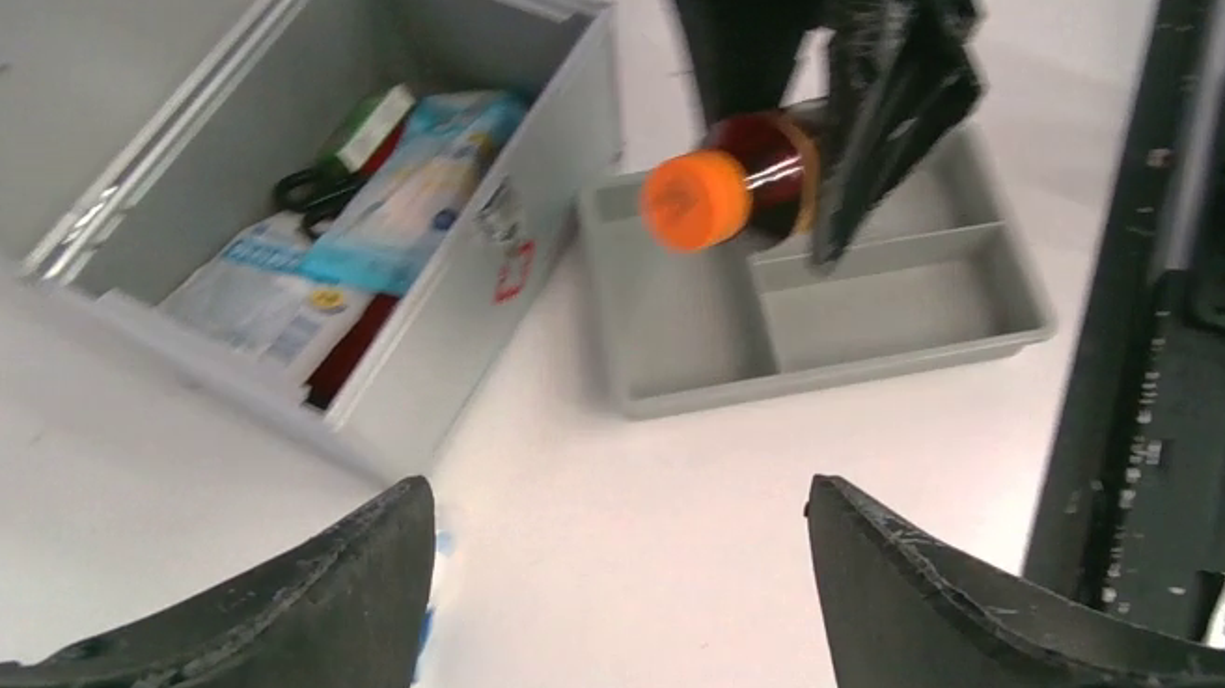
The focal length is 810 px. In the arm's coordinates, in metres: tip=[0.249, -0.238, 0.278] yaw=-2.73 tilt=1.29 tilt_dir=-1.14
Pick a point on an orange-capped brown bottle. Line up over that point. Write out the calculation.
Orange-capped brown bottle: pixel (739, 189)
Spot straight below the gripper: (664, 650)
Error right in the image ≈ 0.031 m
Error up in the image ≈ 0.109 m
Image right, in the arm's axes = (cos(yaw), sin(yaw)) = (cos(-2.73), sin(-2.73)) = (-0.916, -0.400)
Image up, in the arm's axes = (-sin(yaw), cos(yaw)) = (0.400, -0.916)
Move = error right · image right + error up · image up = 0.031 · (-0.916, -0.400) + 0.109 · (0.400, -0.916) = (0.015, -0.112) m
New position = tip + move = (0.249, -0.238) + (0.015, -0.112) = (0.264, -0.350) m
Distance to move = √(0.015² + (-0.112)²) = 0.113 m
Lined up before the move (within 0.02 m)? 0.113 ≥ 0.02, so no
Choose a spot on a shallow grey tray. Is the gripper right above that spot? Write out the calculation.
Shallow grey tray: pixel (728, 329)
Spot straight below the gripper: (664, 650)
Error right in the image ≈ 0.040 m
Error up in the image ≈ 0.174 m
Image right, in the arm's axes = (cos(yaw), sin(yaw)) = (cos(-2.73), sin(-2.73)) = (-0.916, -0.400)
Image up, in the arm's axes = (-sin(yaw), cos(yaw)) = (0.400, -0.916)
Move = error right · image right + error up · image up = 0.040 · (-0.916, -0.400) + 0.174 · (0.400, -0.916) = (0.033, -0.175) m
New position = tip + move = (0.249, -0.238) + (0.033, -0.175) = (0.282, -0.413) m
Distance to move = √(0.033² + (-0.175)²) = 0.178 m
Lined up (within 0.02 m)? 0.178 ≥ 0.02, so no
